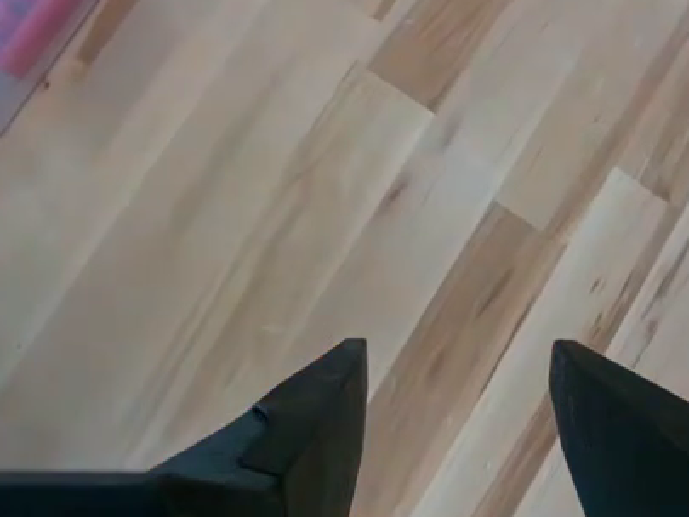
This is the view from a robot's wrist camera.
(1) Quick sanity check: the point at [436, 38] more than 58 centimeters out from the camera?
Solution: No
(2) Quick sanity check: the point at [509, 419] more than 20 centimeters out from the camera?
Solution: Yes
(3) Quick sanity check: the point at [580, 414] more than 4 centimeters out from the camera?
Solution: Yes
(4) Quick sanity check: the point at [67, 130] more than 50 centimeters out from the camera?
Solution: No
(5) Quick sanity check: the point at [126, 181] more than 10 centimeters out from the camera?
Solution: Yes
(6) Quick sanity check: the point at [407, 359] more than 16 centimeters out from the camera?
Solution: Yes
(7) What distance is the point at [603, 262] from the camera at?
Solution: ~25.4 centimeters
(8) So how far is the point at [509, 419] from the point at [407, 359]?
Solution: ~5.7 centimeters
